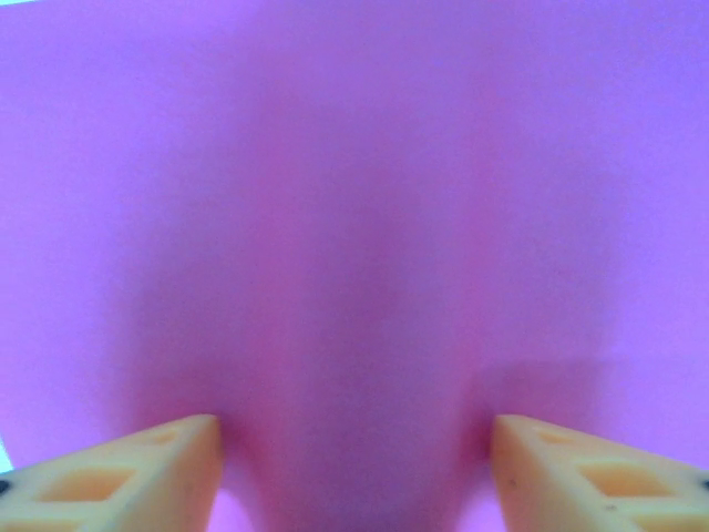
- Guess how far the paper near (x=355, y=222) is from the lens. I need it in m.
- 0.081 m.
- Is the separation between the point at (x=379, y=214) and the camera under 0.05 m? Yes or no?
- No.
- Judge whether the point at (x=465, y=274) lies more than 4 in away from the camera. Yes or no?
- No.
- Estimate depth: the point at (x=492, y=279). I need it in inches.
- 3.3 in.
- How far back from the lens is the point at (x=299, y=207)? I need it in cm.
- 8.1 cm.
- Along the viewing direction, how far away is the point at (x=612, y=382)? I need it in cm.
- 9.1 cm.
